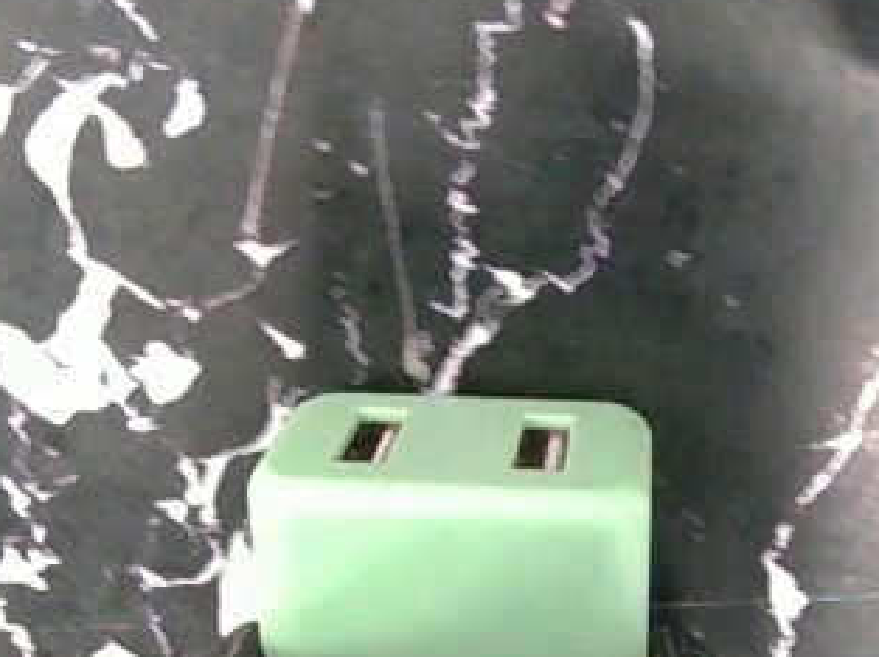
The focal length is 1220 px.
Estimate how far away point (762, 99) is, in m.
0.118
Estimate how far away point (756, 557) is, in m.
0.145
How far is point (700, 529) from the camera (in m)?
0.144
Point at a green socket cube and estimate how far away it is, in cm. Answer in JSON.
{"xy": [447, 509], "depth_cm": 11.8}
